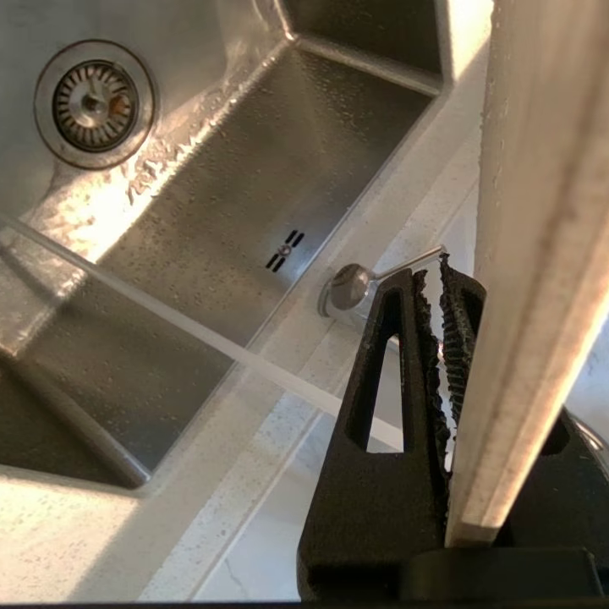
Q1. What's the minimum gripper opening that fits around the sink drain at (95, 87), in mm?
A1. 110 millimetres

